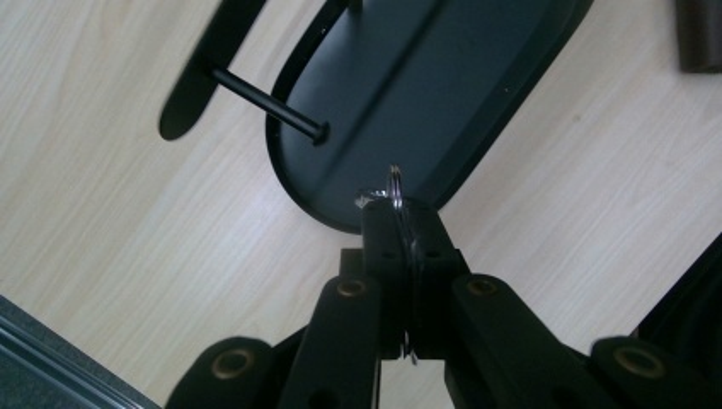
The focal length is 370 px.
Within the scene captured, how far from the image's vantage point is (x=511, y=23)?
27.8 centimetres

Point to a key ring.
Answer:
(394,188)

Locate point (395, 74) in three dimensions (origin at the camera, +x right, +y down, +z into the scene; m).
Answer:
(0.028, -0.100, 0.284)

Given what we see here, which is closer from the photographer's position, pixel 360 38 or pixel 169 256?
pixel 360 38

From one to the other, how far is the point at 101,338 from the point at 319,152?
0.807 ft

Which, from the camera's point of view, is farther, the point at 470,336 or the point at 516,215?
the point at 516,215

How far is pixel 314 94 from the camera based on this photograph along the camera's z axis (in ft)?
0.938

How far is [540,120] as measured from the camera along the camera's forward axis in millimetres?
287

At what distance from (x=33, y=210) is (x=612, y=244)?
1.557 ft

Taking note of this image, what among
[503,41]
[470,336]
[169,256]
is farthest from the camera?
[169,256]

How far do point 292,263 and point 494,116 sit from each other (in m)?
0.199

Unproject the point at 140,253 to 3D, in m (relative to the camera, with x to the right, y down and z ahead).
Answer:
(-0.182, 0.041, 0.304)

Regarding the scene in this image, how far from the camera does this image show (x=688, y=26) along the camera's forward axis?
0.265 m

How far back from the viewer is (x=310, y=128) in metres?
0.112

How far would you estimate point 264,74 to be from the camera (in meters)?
0.288

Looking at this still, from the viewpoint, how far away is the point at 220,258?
0.994 ft

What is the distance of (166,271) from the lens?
0.305 metres
